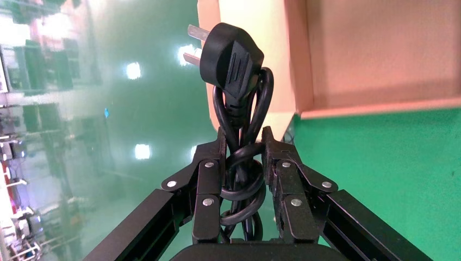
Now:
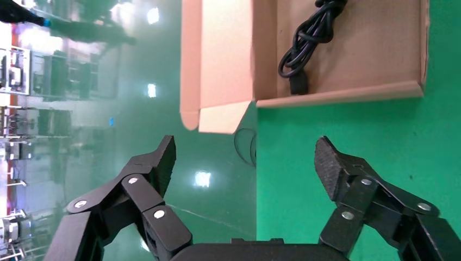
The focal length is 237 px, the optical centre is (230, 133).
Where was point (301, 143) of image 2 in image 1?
[344, 145]
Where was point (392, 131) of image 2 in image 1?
[434, 134]
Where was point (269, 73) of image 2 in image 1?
[306, 81]
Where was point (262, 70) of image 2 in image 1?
[301, 80]
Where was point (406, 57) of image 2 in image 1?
[448, 66]
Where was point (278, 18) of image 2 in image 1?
[308, 22]
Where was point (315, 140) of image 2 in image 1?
[357, 142]
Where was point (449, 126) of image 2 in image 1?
out of view
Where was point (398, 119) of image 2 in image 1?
[440, 124]
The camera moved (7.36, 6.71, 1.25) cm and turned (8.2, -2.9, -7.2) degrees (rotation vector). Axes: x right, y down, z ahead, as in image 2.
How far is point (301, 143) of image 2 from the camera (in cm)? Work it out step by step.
In image 1: (344, 145)
Lens distortion: small
Corrected for the turn = (344, 145) rotated by (-8.2, 2.9, 7.2) degrees = (357, 196)
Shift in x = 357 - 301 = 56 px
Pixels from centre = 357 - 230 = 127 px
Depth = (focal length × move right - pixels from centre × move ahead) / shift = (237 × 7.36 - 127 × 1.25) / 56 = (1744.32 - 158.75) / 56 = 1585.57 / 56 = 28.3 cm
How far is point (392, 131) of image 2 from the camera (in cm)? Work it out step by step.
In image 1: (434, 134)
Lens distortion: small
Corrected for the turn = (434, 134) rotated by (-8.2, 2.9, 7.2) degrees = (456, 197)
Shift in y = 197 - 131 = 66 px
Pixels from centre = 197 - 133 = 64 px
Depth = (focal length × move down - pixels from centre × move ahead) / shift = (237 × 6.71 - 64 × 1.25) / 66 = (1590.27 - 80) / 66 = 1510.27 / 66 = 22.9 cm
